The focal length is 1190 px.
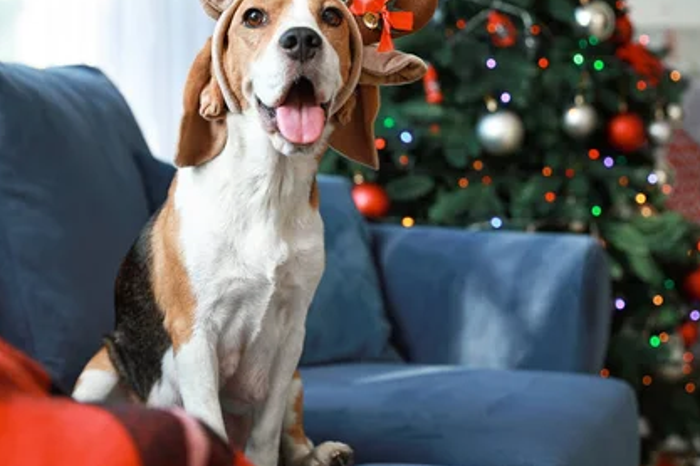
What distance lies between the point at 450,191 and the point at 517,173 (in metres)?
0.18

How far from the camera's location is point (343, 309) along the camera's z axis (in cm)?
231

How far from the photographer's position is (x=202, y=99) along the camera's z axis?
1363 mm

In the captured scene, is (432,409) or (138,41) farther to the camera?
(138,41)

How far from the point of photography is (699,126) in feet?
13.0

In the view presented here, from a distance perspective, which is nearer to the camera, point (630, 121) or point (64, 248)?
point (64, 248)

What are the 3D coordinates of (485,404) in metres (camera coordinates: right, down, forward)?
(0.22, 0.27, 1.89)

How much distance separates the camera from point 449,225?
116 inches

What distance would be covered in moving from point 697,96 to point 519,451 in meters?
2.62

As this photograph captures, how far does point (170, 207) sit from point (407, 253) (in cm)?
110

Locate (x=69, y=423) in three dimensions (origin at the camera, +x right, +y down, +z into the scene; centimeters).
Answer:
(-17, 12, 73)

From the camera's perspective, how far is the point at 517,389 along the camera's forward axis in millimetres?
1997

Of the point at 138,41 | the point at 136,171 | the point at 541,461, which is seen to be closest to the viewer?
the point at 541,461

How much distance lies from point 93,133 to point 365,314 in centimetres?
70

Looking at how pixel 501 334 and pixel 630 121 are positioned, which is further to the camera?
pixel 630 121

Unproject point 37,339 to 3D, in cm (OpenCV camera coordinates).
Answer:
(-42, 14, 162)

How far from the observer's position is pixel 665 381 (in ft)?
9.91

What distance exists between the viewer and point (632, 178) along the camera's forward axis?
3.01m

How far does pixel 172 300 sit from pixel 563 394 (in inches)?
34.0

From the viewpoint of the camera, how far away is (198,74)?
4.52 ft

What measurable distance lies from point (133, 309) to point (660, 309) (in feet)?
6.11

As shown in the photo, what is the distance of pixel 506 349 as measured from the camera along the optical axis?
2312mm

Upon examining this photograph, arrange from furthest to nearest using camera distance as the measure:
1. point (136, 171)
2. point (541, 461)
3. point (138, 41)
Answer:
point (138, 41), point (136, 171), point (541, 461)
